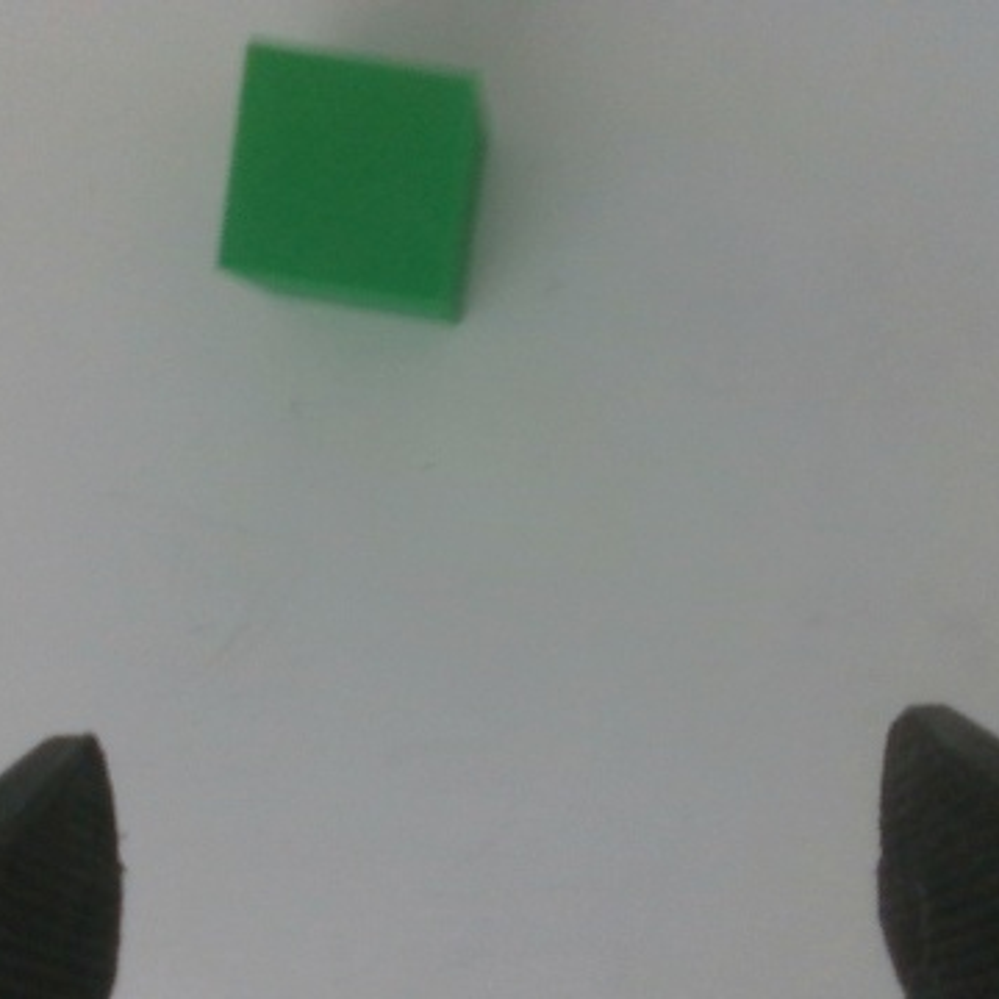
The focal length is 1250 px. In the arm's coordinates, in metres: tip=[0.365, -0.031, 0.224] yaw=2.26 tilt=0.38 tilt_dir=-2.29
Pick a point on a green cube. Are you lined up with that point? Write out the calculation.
Green cube: at (353, 176)
Spot straight below the gripper: (551, 610)
Gap right in the image ~ -0.036 m
Gap up in the image ~ 0.097 m
Image right, in the arm's axes = (cos(yaw), sin(yaw)) = (cos(2.26), sin(2.26)) = (-0.636, 0.772)
Image up, in the arm's axes = (-sin(yaw), cos(yaw)) = (-0.772, -0.636)
Move = gap right * image right + gap up * image up = -0.036 * (-0.636, 0.772) + 0.097 * (-0.772, -0.636) = (-0.052, -0.089) m
Target = tip + move = (0.365, -0.031) + (-0.052, -0.089) = (0.313, -0.120) m
Distance to move = sqrt((-0.052)**2 + (-0.089)**2) = 0.103 m
Lined up (within 0.02 m)? 0.103 >= 0.02, so no
